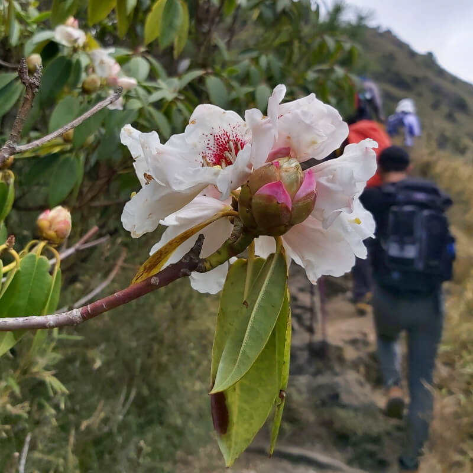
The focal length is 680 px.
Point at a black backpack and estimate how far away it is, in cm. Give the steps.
Location: (416, 237)
Edge pixels: (415, 180), (417, 290)
Size in the image = sqrt((417 - 415)^2 + (290 - 180)^2) = 110 px
Real size: about 56.2 cm
Depth = focal length * real size / size in the image = 680 * 56.2 / 110 = 347.4 cm
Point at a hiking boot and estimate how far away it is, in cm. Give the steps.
Location: (395, 402)
Edge pixels: (394, 418), (395, 386)
Size in the image = sqrt((395 - 394)^2 + (418 - 386)^2) = 32 px
Real size: about 19.1 cm
Depth = focal length * real size / size in the image = 680 * 19.1 / 32 = 405.9 cm
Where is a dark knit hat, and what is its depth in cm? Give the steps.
Location: (393, 159)
Edge pixels: (378, 161), (408, 157)
Size in the image = sqrt((408 - 378)^2 + (161 - 157)^2) = 30 px
Real size: about 16.3 cm
Depth = focal length * real size / size in the image = 680 * 16.3 / 30 = 369.5 cm
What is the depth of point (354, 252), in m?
1.71
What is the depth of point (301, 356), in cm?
465.2
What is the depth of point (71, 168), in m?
2.33
